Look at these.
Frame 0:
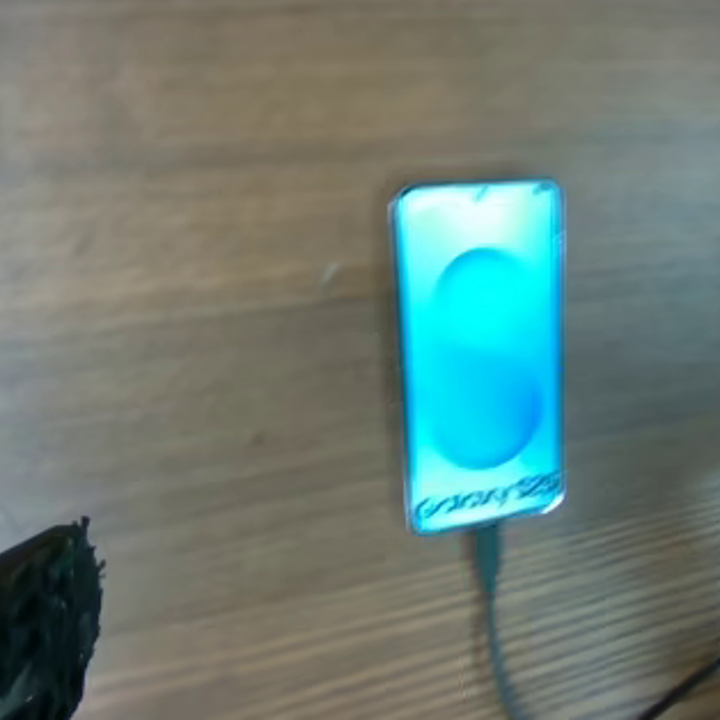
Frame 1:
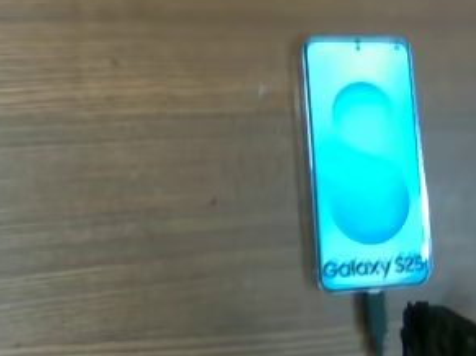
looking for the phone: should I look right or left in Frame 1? right
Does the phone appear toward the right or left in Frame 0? right
